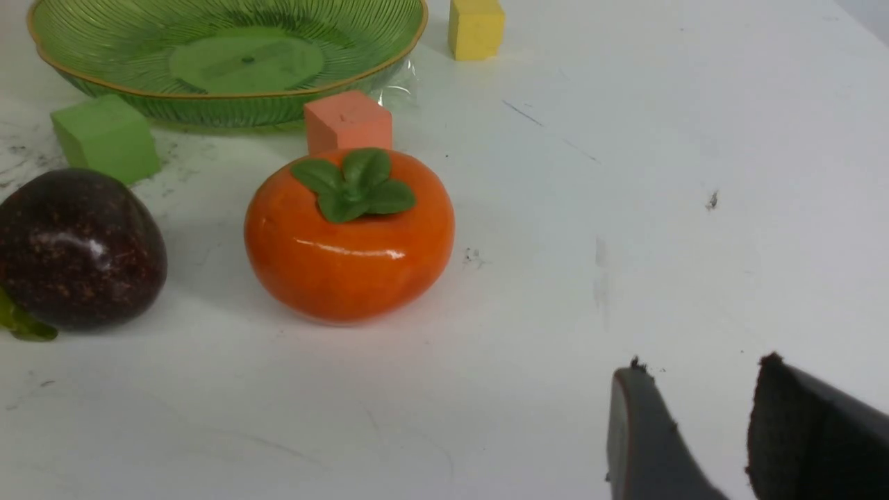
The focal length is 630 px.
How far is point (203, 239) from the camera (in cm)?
31.3
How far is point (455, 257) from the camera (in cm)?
31.8
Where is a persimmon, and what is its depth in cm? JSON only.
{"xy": [350, 212], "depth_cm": 24.8}
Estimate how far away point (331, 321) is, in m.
0.263
